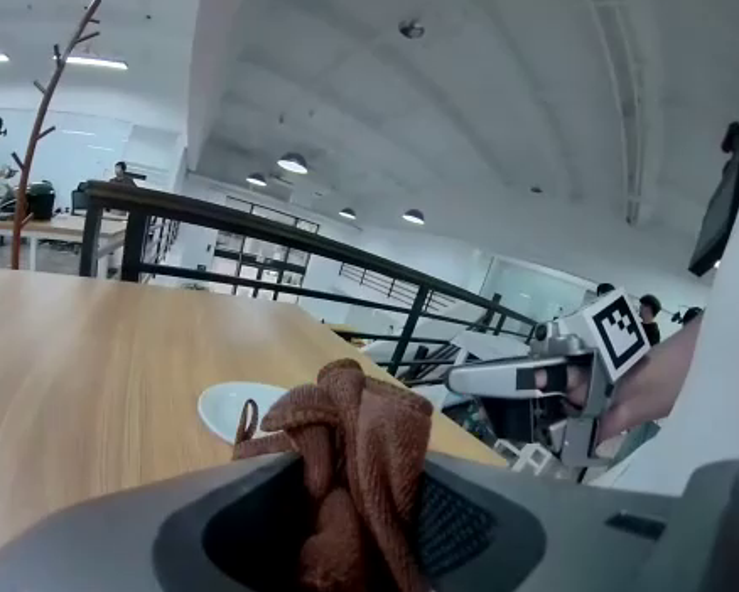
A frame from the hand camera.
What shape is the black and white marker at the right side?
Square
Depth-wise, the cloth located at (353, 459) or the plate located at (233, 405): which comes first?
the cloth
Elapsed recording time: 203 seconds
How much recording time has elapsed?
203 seconds
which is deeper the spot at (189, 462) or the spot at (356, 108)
the spot at (356, 108)
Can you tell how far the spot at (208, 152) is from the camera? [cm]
485 cm
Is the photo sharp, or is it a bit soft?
It is a bit soft, with little fine detail in the background.
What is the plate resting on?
The wooden table
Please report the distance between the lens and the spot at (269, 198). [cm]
624 cm
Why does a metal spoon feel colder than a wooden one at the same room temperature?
Metal conducts heat away from your hand faster than wood does.
